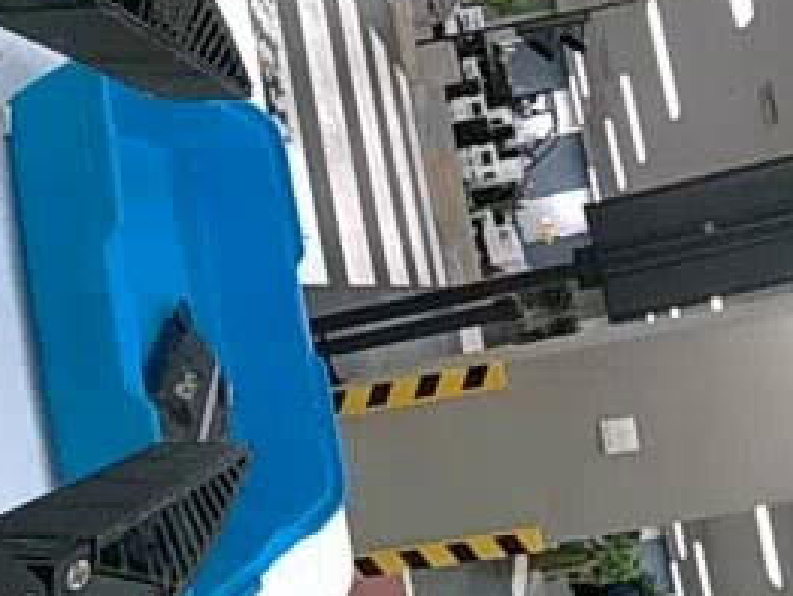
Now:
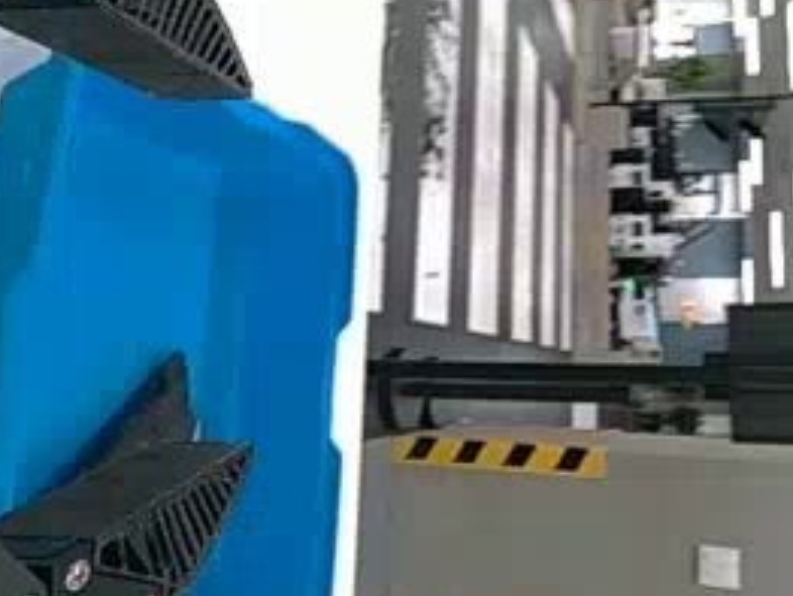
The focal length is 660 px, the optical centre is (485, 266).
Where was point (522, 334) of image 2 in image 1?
[400, 280]
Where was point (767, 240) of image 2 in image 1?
[607, 147]
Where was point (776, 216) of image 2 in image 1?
[609, 123]
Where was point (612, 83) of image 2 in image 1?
[434, 18]
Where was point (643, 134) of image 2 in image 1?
[472, 65]
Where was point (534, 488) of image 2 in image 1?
[449, 411]
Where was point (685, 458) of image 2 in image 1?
[572, 350]
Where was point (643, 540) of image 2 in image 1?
[552, 430]
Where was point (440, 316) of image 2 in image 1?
[320, 276]
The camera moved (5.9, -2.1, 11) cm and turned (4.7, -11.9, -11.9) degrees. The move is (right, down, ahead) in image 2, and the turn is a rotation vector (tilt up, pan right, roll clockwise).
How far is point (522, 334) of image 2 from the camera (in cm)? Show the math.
Match in image 1: (400, 280)
Lens distortion: small
With the camera's turn undone = (400, 280) rotated by (-4.7, 11.9, 11.9) degrees = (530, 330)
Disparity in x = 530 − 522 = 8 px, too small to triangulate
Depth by eye ≈ 461.0 cm
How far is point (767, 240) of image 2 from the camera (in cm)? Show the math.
Match in image 1: (607, 147)
Lens distortion: small
With the camera's turn undone = (607, 147) rotated by (-4.7, 11.9, 11.9) degrees = (772, 240)
Disparity in x = 772 − 767 = 5 px, too small to triangulate
Depth by eye ≈ 845.8 cm
